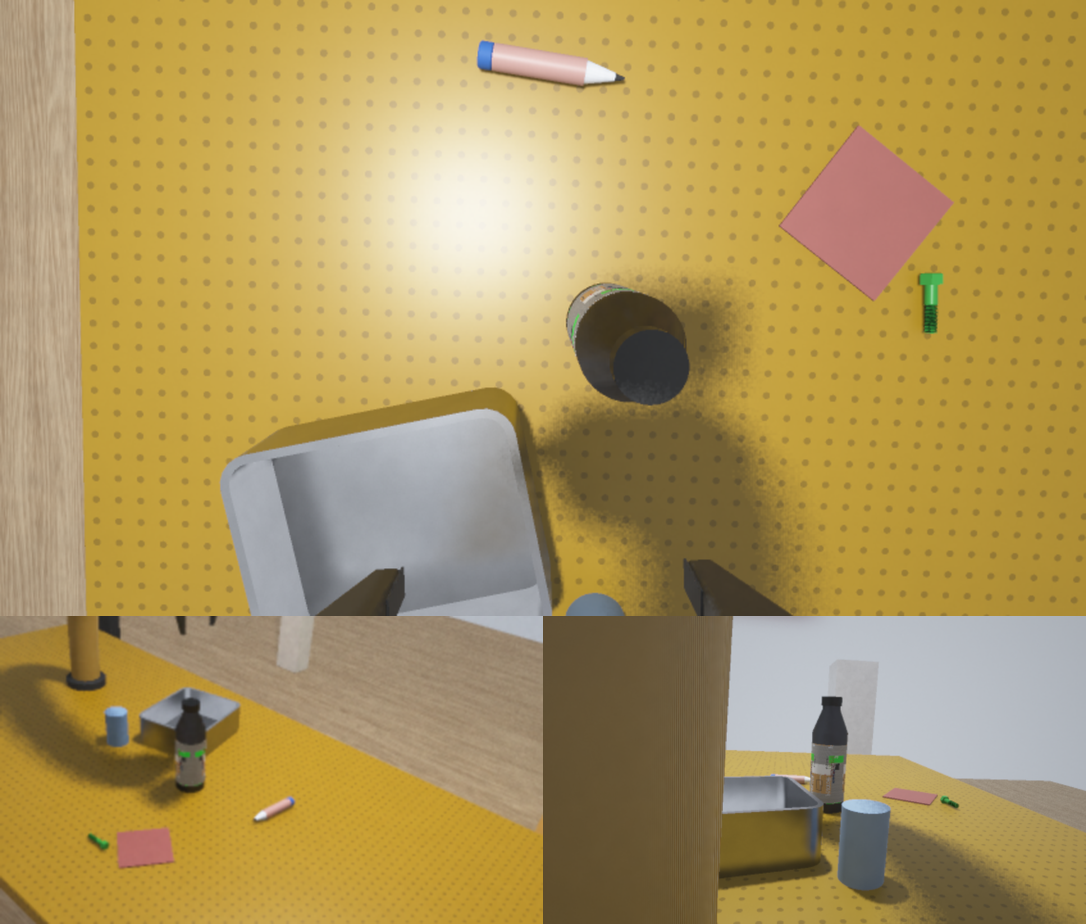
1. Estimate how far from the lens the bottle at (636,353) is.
It's about 24cm away.
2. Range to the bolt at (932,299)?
Maybe 40cm.
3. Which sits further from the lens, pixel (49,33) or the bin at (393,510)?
Pixel (49,33) is farther.
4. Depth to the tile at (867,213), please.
About 40cm.
